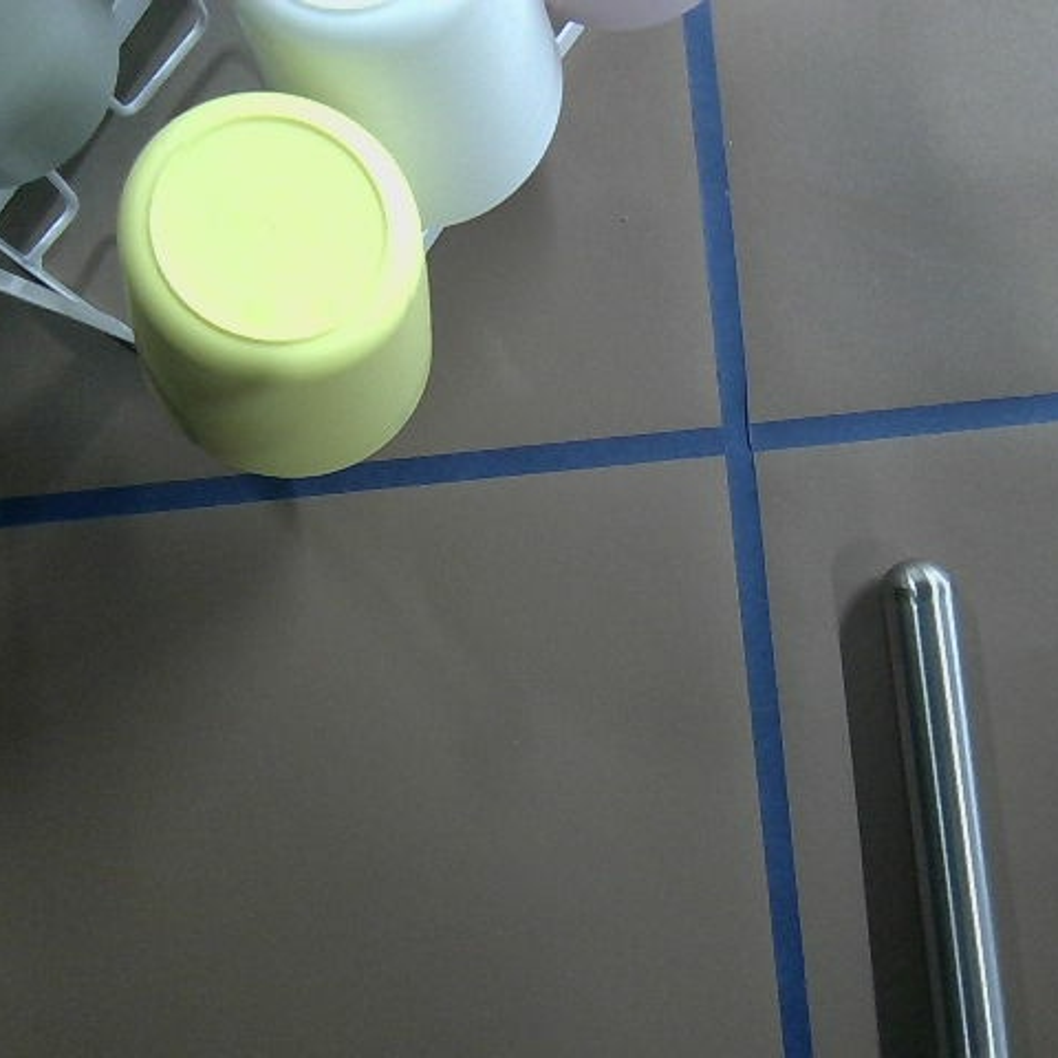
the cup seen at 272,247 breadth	6 centimetres
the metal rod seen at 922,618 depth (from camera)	33 centimetres
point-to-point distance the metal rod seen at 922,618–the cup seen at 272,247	24 centimetres
